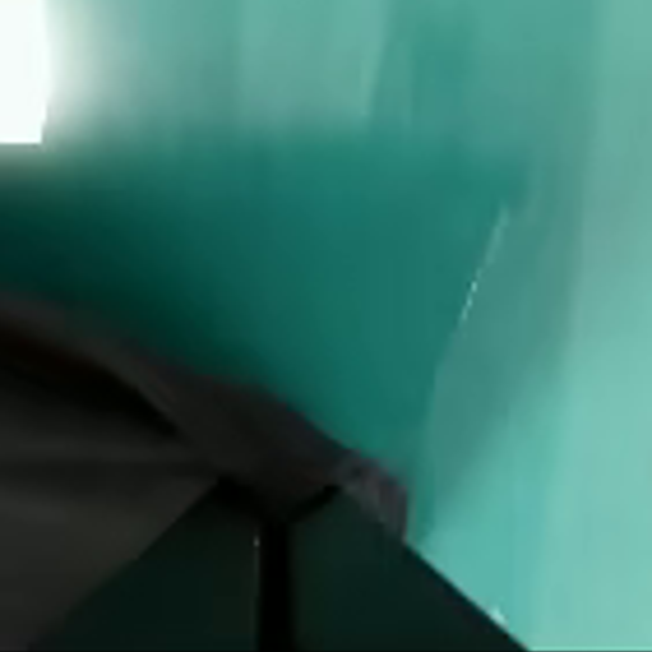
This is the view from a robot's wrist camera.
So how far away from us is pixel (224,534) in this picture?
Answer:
13.1 centimeters
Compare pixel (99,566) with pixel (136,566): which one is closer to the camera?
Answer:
Pixel (136,566)
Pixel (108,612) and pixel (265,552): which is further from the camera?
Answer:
Pixel (265,552)
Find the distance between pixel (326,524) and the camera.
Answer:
13.5 centimeters
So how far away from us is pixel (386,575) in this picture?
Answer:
12.0 centimeters
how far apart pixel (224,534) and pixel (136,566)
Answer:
1.4 centimeters
